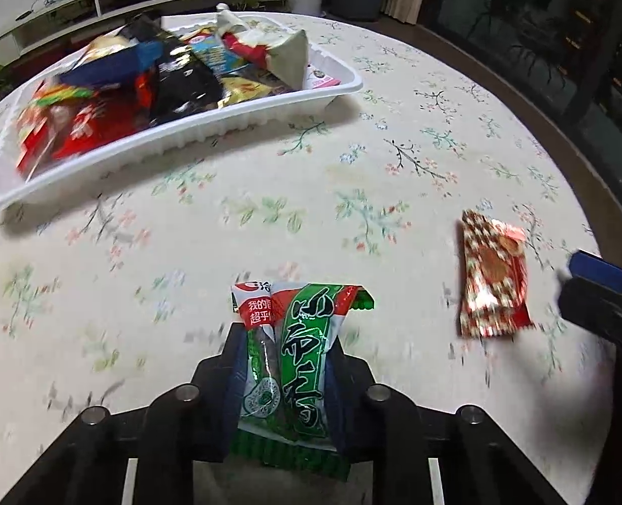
What's the distance to the green snack packet from the camera position? If something is missing from the image, reply not visible. ~0.104 metres
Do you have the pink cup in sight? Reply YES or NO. NO
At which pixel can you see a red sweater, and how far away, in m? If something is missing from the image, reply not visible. not visible
Point to the table. If something is missing from the image, reply not visible. (189, 243)
